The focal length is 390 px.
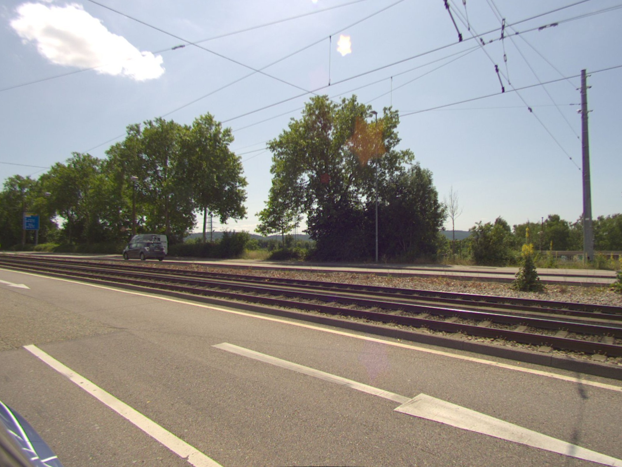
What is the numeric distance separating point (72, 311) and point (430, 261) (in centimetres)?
2469

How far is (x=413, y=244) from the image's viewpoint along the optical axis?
3055cm

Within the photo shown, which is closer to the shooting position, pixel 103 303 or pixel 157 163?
pixel 103 303

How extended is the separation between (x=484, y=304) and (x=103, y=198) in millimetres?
61201

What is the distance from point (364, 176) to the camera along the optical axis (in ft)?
103

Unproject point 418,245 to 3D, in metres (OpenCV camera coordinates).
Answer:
(8.62, 0.91, 30.65)

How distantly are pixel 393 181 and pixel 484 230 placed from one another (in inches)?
309

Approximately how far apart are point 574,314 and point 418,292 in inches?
182

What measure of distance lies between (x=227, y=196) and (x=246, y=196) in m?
3.02

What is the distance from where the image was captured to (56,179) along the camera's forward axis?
68.2m

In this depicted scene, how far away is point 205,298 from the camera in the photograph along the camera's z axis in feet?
38.5

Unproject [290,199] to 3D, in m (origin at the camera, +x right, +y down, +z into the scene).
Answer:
(-1.72, -2.85, 34.02)

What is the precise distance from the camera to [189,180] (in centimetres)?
4748

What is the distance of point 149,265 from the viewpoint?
1063 inches

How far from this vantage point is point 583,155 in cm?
2390

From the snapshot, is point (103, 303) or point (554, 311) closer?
point (554, 311)

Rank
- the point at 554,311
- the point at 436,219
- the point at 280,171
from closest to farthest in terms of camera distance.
the point at 554,311 → the point at 436,219 → the point at 280,171

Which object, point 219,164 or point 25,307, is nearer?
point 25,307

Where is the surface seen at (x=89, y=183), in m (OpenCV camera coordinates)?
(-36.68, -8.14, 65.79)

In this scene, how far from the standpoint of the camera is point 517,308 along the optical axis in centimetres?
883

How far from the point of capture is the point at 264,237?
130 feet

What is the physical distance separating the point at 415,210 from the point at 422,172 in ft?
10.0

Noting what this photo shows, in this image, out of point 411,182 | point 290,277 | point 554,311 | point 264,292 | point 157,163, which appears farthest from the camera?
point 157,163
